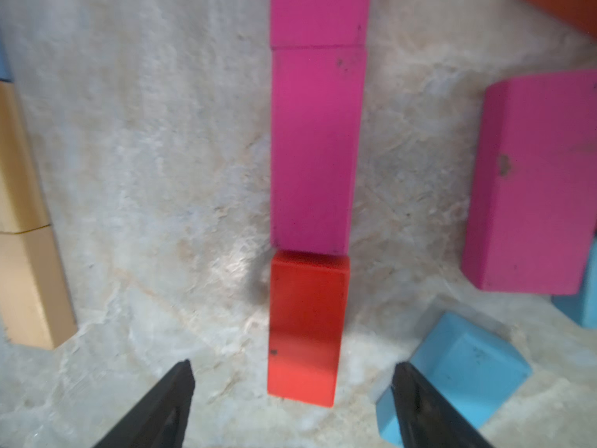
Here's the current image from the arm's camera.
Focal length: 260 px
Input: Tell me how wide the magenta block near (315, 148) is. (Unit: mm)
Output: about 28 mm
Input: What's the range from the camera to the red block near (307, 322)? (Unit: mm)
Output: about 103 mm
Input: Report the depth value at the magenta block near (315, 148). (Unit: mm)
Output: about 85 mm
